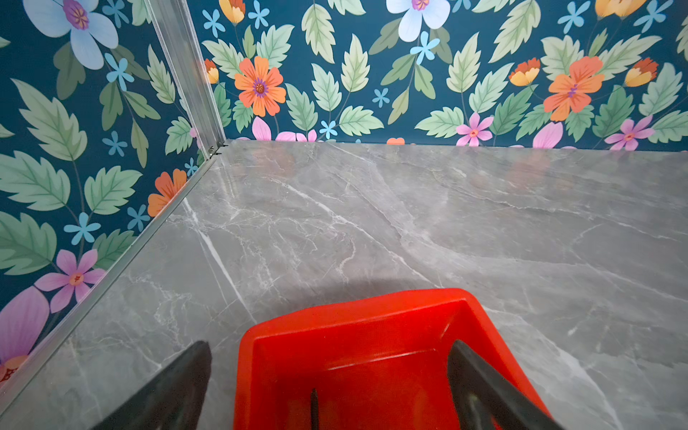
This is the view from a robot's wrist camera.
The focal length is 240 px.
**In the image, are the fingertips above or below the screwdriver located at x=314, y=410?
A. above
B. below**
A.

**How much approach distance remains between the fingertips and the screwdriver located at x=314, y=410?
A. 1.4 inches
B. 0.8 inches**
B.

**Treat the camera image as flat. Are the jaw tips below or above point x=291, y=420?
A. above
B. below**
A.

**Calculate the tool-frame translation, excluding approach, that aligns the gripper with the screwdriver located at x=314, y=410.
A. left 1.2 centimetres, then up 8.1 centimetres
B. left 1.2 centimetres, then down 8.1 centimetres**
B.

